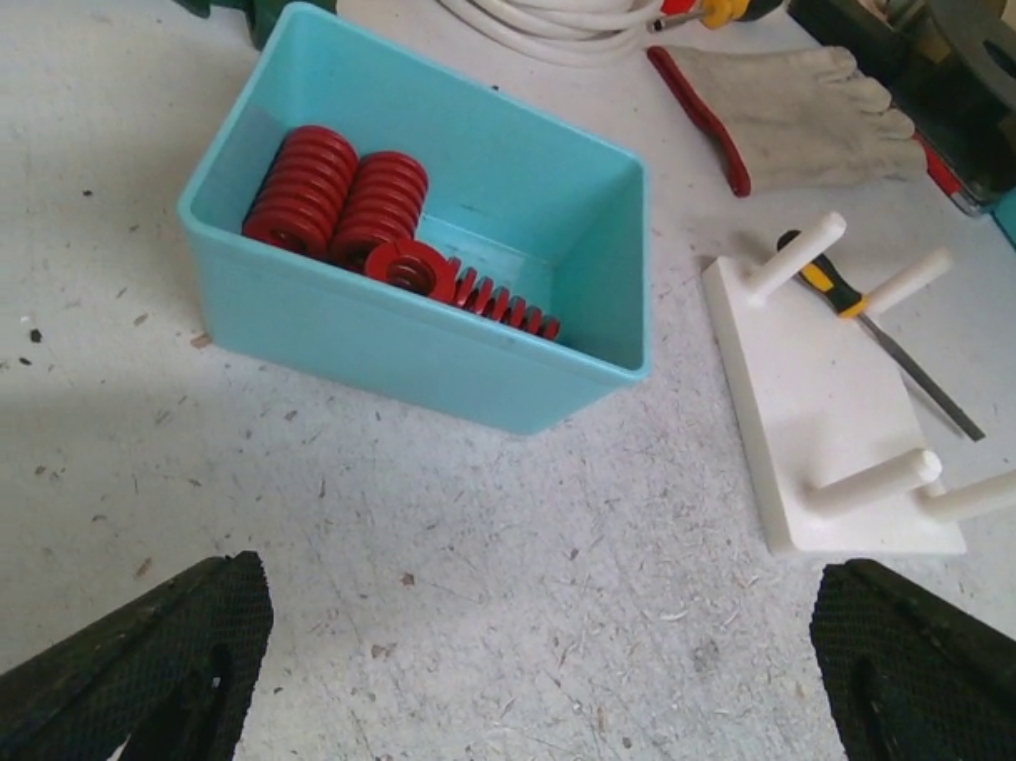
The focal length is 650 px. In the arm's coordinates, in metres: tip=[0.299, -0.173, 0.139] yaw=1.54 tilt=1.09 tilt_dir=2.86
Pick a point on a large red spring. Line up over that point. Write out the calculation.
Large red spring: pixel (297, 202)
Spot straight below the gripper: (367, 697)
Gap right in the image ≈ -0.056 m
Gap up in the image ≈ 0.148 m
Image right, in the arm's axes = (cos(yaw), sin(yaw)) = (cos(1.54), sin(1.54)) = (0.031, 1.000)
Image up, in the arm's axes = (-sin(yaw), cos(yaw)) = (-1.000, 0.031)
Move = gap right × image right + gap up × image up = -0.056 × (0.031, 1.000) + 0.148 × (-1.000, 0.031) = (-0.150, -0.051) m
Goal = tip + move = (0.299, -0.173) + (-0.150, -0.051) = (0.149, -0.224) m
Length of the move = √((-0.150)² + (-0.051)²) = 0.158 m
Lined up to begin with (within 0.02 m)? 0.158 ≥ 0.02, so no
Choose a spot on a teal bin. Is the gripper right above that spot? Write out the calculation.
Teal bin: pixel (539, 202)
Spot straight below the gripper: (367, 697)
Gap right in the image ≈ 0.036 m
Gap up in the image ≈ 0.188 m
Image right, in the arm's axes = (cos(yaw), sin(yaw)) = (cos(1.54), sin(1.54)) = (0.031, 1.000)
Image up, in the arm's axes = (-sin(yaw), cos(yaw)) = (-1.000, 0.031)
Move = gap right × image right + gap up × image up = 0.036 × (0.031, 1.000) + 0.188 × (-1.000, 0.031) = (-0.187, 0.042) m
Goal = tip + move = (0.299, -0.173) + (-0.187, 0.042) = (0.112, -0.131) m
Length of the move = √((-0.187)² + 0.042²) = 0.192 m
Lined up (within 0.02 m)? 0.192 ≥ 0.02, so no
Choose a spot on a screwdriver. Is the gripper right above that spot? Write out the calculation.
Screwdriver: pixel (821, 276)
Spot straight below the gripper: (367, 697)
Gap right in the image ≈ 0.214 m
Gap up in the image ≈ 0.220 m
Image right, in the arm's axes = (cos(yaw), sin(yaw)) = (cos(1.54), sin(1.54)) = (0.031, 1.000)
Image up, in the arm's axes = (-sin(yaw), cos(yaw)) = (-1.000, 0.031)
Move = gap right × image right + gap up × image up = 0.214 × (0.031, 1.000) + 0.220 × (-1.000, 0.031) = (-0.213, 0.221) m
Goal = tip + move = (0.299, -0.173) + (-0.213, 0.221) = (0.086, 0.048) m
Length of the move = √((-0.213)² + 0.221²) = 0.307 m
Lined up (within 0.02 m)? 0.307 ≥ 0.02, so no
